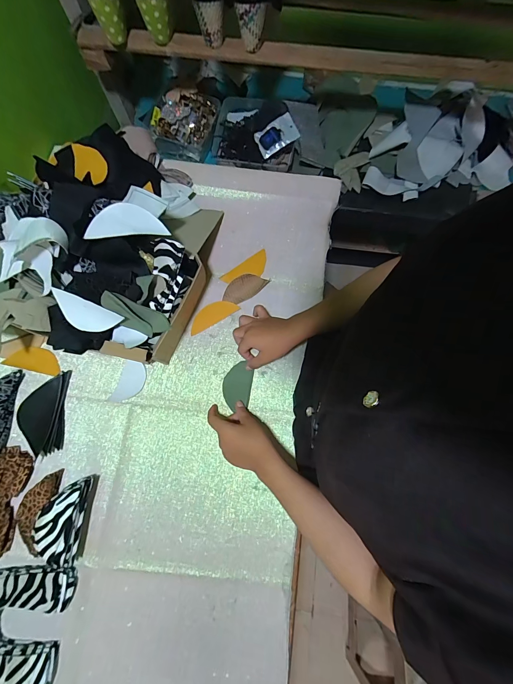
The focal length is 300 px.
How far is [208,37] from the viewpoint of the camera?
0.543 m

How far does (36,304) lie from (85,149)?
0.918 ft

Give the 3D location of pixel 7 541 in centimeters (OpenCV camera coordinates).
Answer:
(-40.1, 32.1, 48.7)

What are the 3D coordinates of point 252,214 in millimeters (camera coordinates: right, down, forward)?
(-9, -263, 626)

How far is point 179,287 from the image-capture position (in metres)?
0.471

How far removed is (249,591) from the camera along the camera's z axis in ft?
1.585

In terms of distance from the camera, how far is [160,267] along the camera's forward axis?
0.473m

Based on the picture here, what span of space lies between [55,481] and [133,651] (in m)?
0.292

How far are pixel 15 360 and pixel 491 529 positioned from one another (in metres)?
0.690

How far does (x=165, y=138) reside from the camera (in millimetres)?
740

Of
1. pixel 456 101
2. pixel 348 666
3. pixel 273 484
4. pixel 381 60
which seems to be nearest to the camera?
pixel 273 484

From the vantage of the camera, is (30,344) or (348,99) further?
(348,99)

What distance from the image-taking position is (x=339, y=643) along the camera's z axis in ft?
3.512

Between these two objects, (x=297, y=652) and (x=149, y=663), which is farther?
(x=297, y=652)

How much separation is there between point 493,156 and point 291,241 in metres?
0.606

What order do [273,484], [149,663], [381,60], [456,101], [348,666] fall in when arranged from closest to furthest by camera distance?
1. [273,484]
2. [149,663]
3. [381,60]
4. [456,101]
5. [348,666]

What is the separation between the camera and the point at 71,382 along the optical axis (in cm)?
55.6

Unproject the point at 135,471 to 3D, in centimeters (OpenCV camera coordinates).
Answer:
(-20.8, 22.2, 52.2)

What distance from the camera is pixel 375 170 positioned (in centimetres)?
75.5

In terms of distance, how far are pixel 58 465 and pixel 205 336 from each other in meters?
0.334

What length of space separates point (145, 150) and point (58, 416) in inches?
20.86

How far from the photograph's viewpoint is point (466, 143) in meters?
0.731

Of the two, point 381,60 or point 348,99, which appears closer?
point 381,60
